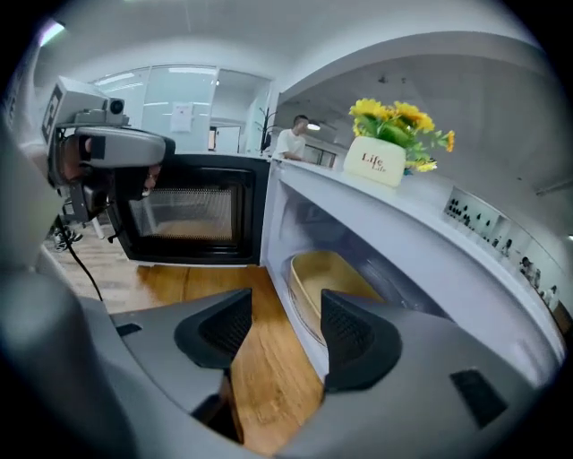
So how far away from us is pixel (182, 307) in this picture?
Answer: 49 mm
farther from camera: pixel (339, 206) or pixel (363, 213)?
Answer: pixel (339, 206)
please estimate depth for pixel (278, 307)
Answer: 244 mm
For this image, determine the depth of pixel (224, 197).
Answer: 226 mm
